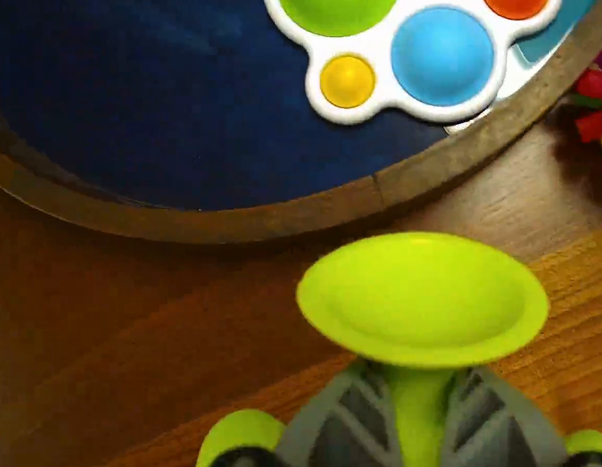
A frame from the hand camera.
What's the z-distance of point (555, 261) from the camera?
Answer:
230 millimetres
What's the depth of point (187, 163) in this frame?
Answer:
259 millimetres
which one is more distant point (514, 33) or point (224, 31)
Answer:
point (224, 31)
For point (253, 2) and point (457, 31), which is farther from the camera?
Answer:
point (253, 2)
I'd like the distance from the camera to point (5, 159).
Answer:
241 millimetres
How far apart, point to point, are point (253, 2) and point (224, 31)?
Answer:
20 millimetres
